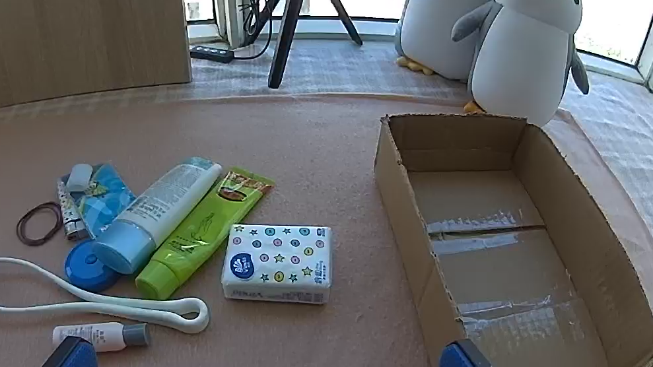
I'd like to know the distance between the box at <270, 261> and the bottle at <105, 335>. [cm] Approx. 12.8 cm
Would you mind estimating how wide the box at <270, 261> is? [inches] Approx. 2.9 in
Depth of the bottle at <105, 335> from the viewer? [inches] Approx. 10.2 in
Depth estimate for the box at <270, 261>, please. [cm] Approx. 28.4 cm
